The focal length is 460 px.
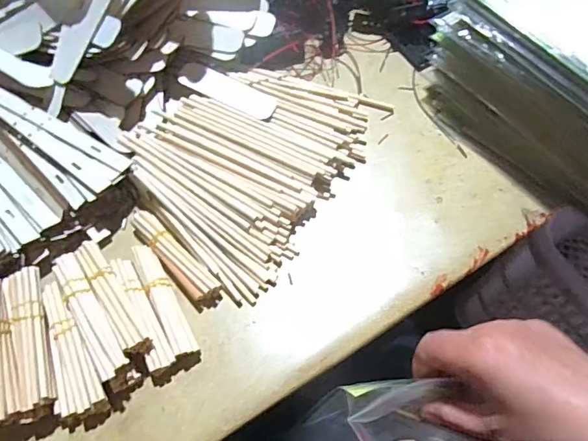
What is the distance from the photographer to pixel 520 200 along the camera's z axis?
0.42 meters

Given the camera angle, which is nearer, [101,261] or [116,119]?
[101,261]

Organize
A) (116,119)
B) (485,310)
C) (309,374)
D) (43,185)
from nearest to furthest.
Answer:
(309,374), (43,185), (116,119), (485,310)

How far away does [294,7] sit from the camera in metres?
0.50

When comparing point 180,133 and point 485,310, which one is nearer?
point 180,133

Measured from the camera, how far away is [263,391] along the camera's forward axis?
1.142 ft

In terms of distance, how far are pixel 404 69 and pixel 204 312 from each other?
326 mm

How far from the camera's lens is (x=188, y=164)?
0.41 metres

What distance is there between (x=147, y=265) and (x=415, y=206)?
0.791 ft

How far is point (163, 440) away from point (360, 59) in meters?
0.41

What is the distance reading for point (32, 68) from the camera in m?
0.43

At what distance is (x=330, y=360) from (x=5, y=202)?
0.991 ft

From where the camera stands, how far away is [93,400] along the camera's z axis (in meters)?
0.33

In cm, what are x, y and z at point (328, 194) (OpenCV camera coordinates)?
(3.2, -2.4, 42.5)

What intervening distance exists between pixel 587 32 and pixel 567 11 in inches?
1.03

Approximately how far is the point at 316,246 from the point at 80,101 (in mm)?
265

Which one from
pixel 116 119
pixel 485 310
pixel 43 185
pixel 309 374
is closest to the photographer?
pixel 309 374

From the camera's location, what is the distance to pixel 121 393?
348 millimetres

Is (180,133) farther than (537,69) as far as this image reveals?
Yes

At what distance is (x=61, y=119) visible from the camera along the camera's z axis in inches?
16.56

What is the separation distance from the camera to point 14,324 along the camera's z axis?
341 millimetres

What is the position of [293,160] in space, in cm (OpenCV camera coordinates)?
(0.0, -5.5, 41.9)

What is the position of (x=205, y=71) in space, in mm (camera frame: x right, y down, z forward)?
(-89, -150, 461)
